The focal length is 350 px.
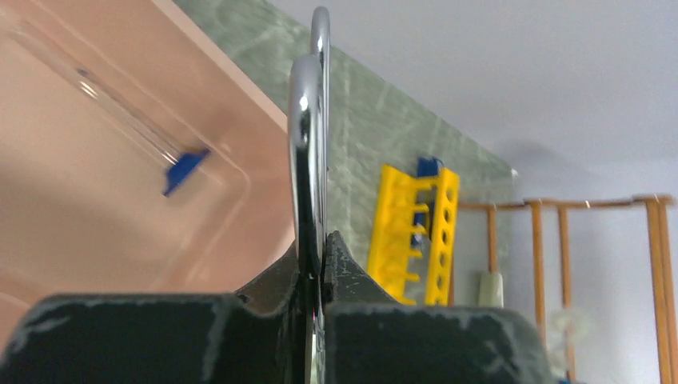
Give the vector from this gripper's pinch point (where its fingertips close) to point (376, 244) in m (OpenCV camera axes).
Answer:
(0.063, 0.057, 0.364)

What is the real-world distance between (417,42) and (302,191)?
0.459m

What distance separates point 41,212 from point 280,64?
0.293 meters

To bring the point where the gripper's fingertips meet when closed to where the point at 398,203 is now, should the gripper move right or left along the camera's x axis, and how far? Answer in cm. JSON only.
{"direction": "right", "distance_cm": 10.1}

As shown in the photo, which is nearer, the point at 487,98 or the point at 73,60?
the point at 73,60

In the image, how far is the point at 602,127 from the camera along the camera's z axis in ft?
2.037

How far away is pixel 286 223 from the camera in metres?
0.272

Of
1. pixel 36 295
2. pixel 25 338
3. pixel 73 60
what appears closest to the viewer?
pixel 25 338

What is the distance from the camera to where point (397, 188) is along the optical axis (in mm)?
544

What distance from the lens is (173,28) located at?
0.731ft

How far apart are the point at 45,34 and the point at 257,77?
0.646 feet

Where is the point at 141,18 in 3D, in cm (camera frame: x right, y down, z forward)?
(-13.1, -11.7, 22.8)

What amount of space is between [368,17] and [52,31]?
32.9 cm

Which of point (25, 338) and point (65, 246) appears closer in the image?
point (25, 338)

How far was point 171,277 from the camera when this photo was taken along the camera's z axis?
33.1cm

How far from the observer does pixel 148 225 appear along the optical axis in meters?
0.323

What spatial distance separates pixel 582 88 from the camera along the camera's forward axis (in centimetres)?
51.6

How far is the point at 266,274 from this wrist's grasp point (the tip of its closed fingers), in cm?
5.8

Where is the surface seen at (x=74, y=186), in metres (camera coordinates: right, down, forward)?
(-0.224, -0.007, 0.290)

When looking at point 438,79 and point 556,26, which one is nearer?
point 556,26

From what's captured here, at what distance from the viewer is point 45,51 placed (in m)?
0.280

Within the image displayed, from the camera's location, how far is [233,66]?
0.242m

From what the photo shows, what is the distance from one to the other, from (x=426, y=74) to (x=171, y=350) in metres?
0.572

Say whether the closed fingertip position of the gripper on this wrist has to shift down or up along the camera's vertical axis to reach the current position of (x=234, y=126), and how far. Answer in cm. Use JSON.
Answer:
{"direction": "up", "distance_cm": 7.6}

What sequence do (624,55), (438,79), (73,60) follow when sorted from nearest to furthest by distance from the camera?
(73,60), (624,55), (438,79)

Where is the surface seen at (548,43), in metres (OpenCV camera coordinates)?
(0.269, -0.192, 0.436)

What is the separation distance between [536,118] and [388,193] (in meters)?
0.328
